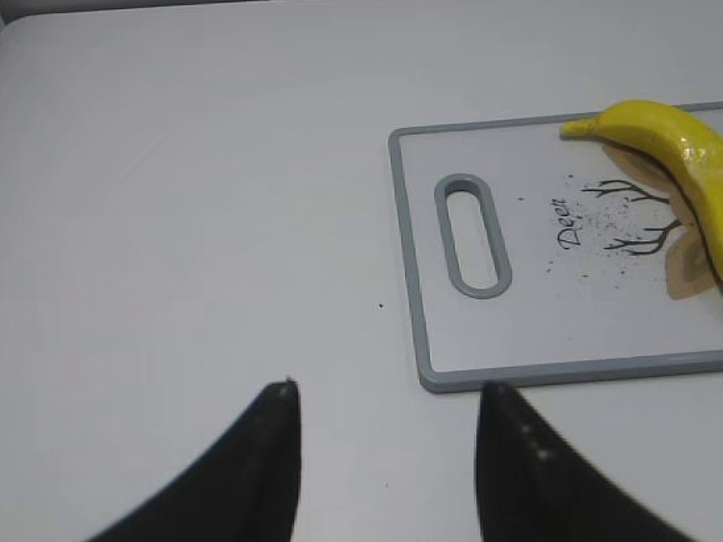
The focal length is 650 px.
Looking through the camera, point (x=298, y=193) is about 477 millimeters away.
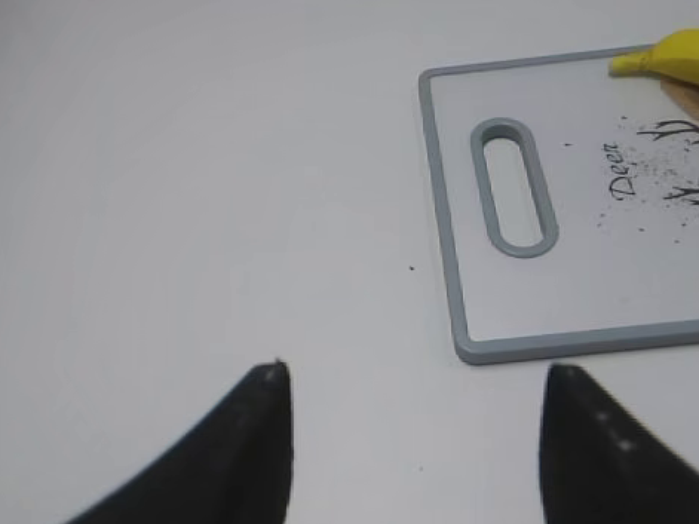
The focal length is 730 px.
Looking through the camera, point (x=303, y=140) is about 482 millimeters away.
